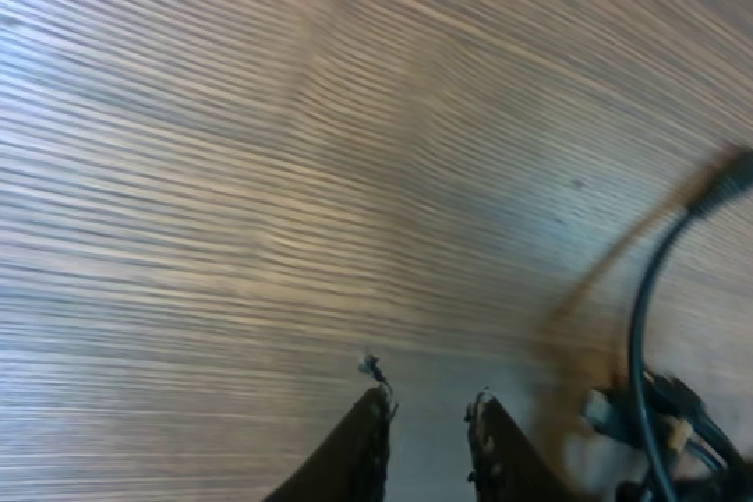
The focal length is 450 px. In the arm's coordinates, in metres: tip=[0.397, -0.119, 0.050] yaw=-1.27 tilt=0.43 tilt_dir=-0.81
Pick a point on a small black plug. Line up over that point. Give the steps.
Small black plug: at (743, 172)
Going straight down, the gripper lands at: (361, 306)
Gap right in the picture ~ 0.176 m
Gap up in the picture ~ 0.040 m
Picture right, in the arm's axes = (cos(yaw), sin(yaw)) = (cos(-1.27), sin(-1.27)) = (0.296, -0.955)
Picture up, in the arm's axes = (-sin(yaw), cos(yaw)) = (0.955, 0.296)
Move = gap right * picture right + gap up * picture up = 0.176 * (0.296, -0.955) + 0.040 * (0.955, 0.296) = (0.090, -0.156) m
Target = tip + move = (0.397, -0.119) + (0.090, -0.156) = (0.487, -0.275) m
Distance to move = sqrt(0.090**2 + (-0.156)**2) = 0.180 m
Lined up before the move (within 0.02 m)? 0.180 >= 0.02, so no
